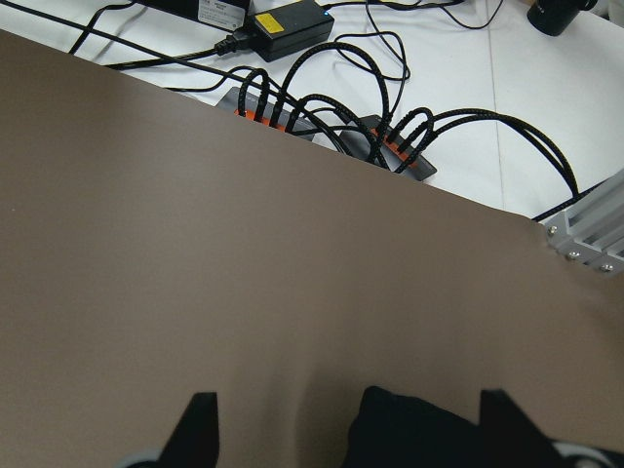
Quick one: the point at column 182, row 15 nearer the lens than the point at column 377, row 164? Answer yes or no. No.
Compute the norm of the vector from the point at column 182, row 15 to the point at column 53, row 125. 10.0 inches.
What's farther from the viewpoint: the point at column 53, row 125 or the point at column 575, row 203? The point at column 575, row 203.
Find the real distance, not the image one, between the point at column 377, row 164 and the point at column 575, row 203. 6.6 inches.
Camera-to-point at column 114, row 152 range? 11.8 inches.
What depth does the camera see the point at column 22, row 232 at? 9.9 inches.
